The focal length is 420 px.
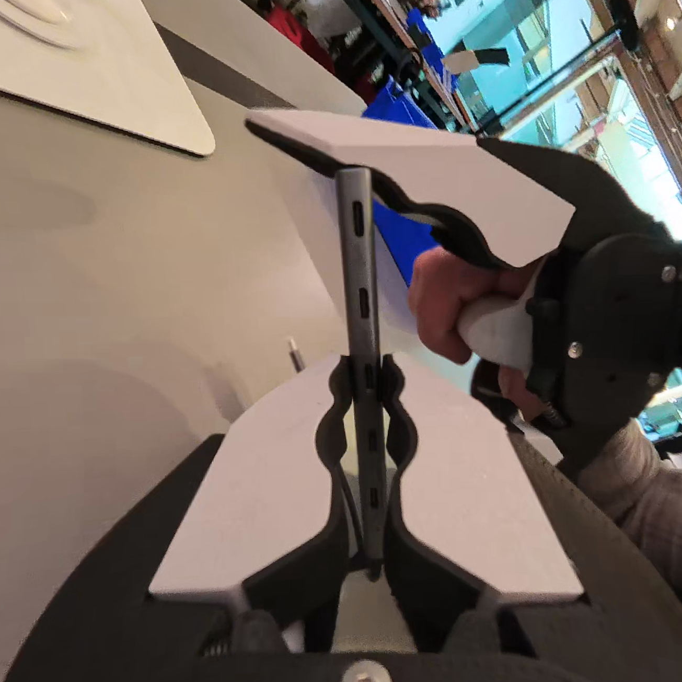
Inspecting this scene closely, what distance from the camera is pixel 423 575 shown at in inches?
2.48

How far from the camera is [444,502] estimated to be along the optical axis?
0.073 m

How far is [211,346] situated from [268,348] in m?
0.047

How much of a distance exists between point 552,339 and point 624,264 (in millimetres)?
33

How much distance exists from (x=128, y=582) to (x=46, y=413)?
13.5 cm

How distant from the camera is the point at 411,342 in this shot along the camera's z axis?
0.489m

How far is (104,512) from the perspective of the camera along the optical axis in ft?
0.538

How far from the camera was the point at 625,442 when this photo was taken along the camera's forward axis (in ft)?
0.988

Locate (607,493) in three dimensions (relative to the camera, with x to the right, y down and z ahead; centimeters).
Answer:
(21.9, 12.5, 31.7)

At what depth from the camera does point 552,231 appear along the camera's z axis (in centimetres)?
13.8

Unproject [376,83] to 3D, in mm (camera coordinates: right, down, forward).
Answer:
(285, -1860, 3391)

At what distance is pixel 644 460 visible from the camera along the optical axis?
0.317 m

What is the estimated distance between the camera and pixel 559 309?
147 millimetres

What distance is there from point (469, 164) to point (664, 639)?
0.121 m

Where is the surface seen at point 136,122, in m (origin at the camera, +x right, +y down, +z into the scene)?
(-0.126, -0.133, 0.294)

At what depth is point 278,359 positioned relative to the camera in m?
0.292

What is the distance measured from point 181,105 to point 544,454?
0.346 metres

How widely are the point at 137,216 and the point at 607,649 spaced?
28.0 centimetres
